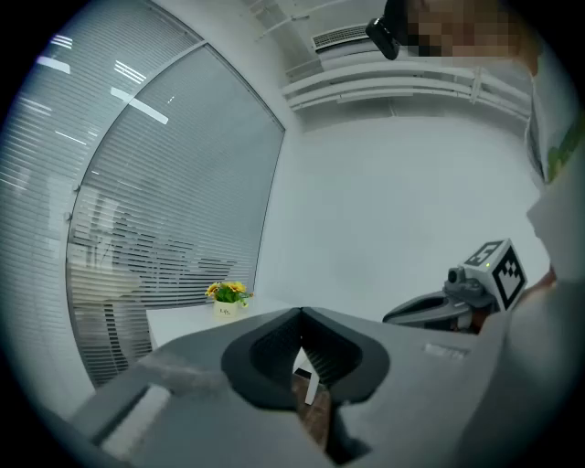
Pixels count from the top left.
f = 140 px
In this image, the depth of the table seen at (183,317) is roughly 18.0 in.
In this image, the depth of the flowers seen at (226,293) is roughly 23.5 in.
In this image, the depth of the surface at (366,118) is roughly 41.4 in.
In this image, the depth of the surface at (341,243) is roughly 35.3 in.
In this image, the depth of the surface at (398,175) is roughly 32.8 in.
